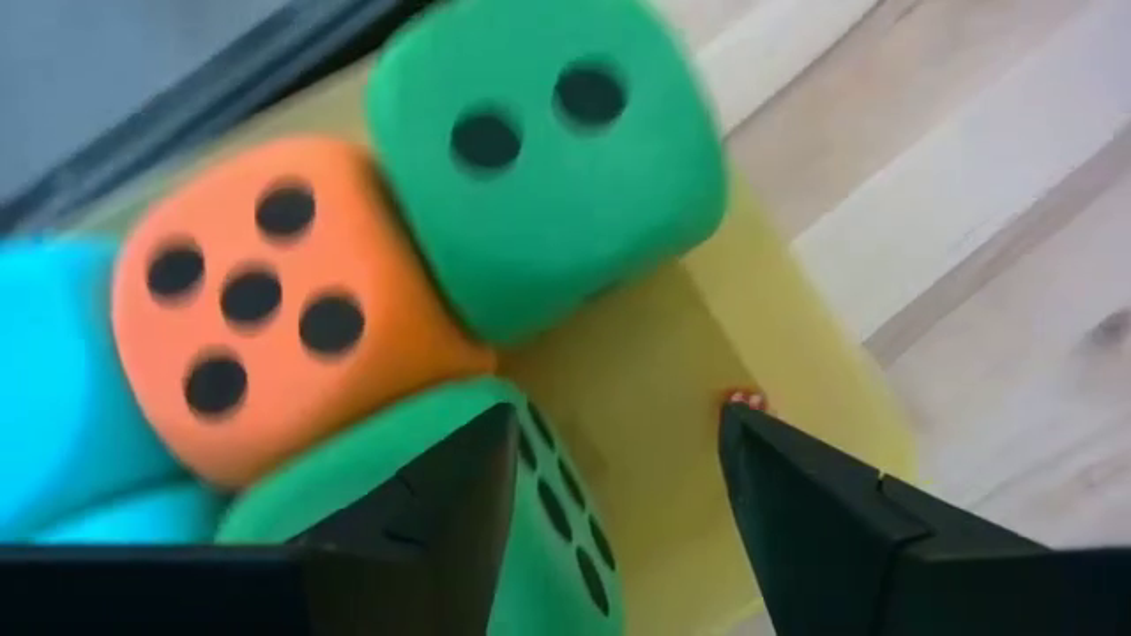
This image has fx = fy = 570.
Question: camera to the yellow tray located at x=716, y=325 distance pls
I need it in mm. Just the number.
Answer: 210

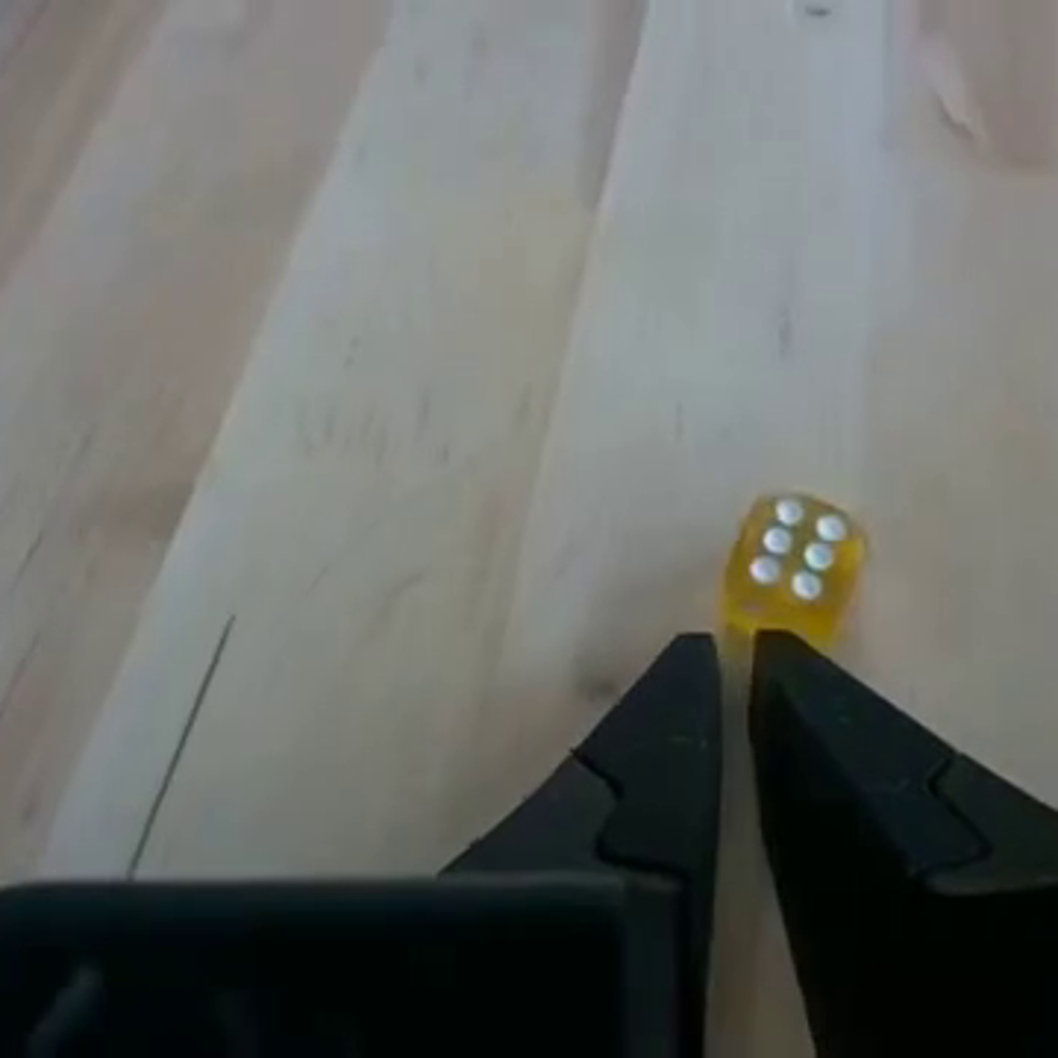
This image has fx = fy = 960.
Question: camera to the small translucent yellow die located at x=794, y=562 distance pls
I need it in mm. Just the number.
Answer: 108

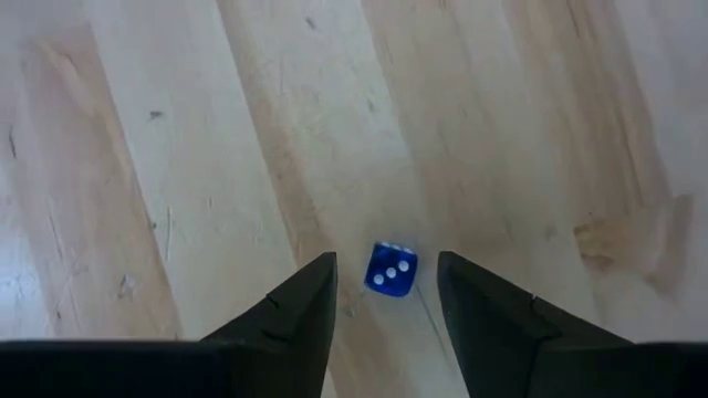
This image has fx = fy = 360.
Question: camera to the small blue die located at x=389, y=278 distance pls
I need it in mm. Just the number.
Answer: 105

